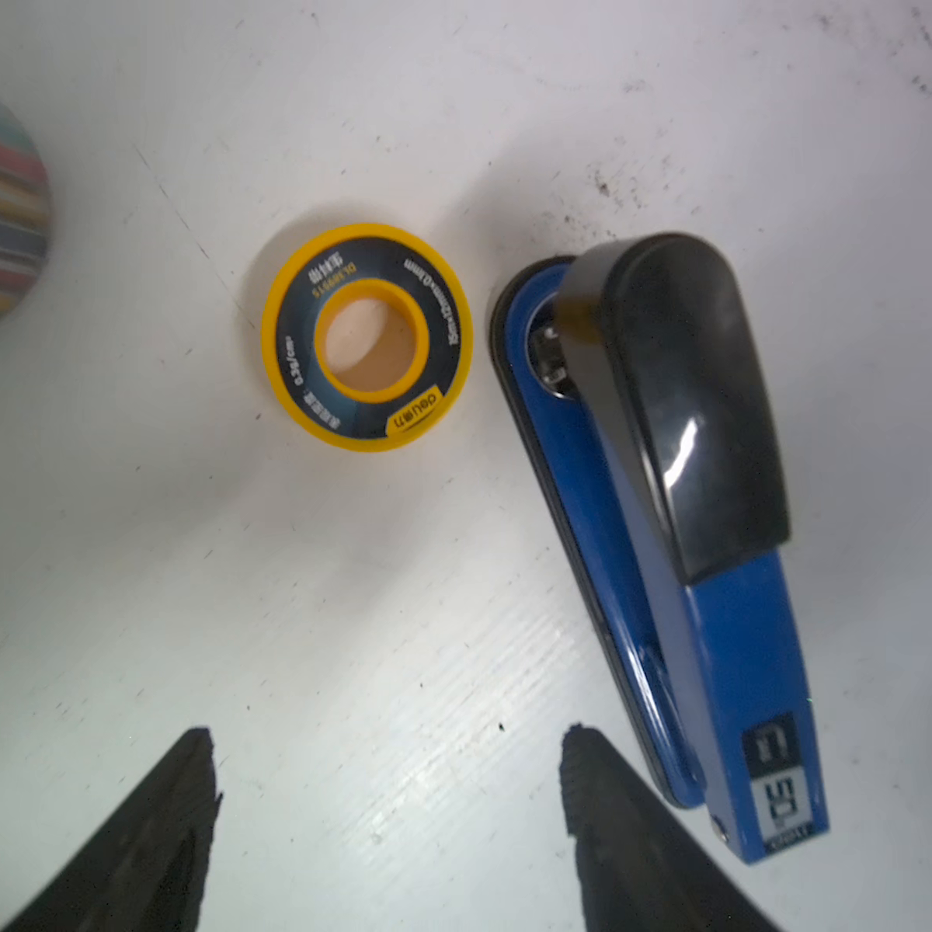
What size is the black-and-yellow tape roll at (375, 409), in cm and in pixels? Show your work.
Physical size ≈ 5.3 cm
Edge pixels: (297, 420), (436, 253)
Size in the image = sqrt((436 - 297)^2 + (420 - 253)^2) = 217 px
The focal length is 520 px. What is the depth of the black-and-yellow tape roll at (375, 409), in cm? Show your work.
Depth = focal length * physical size / size in the image = 520 * 5.3 / 217 = 12.7 cm
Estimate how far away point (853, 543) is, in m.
0.16
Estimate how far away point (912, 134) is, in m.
0.15
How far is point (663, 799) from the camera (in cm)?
16.3
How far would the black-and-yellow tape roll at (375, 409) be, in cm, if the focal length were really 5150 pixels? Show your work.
Depth = focal length * physical size / size in the image = 5150 * 5.3 / 217 = 125.8 cm
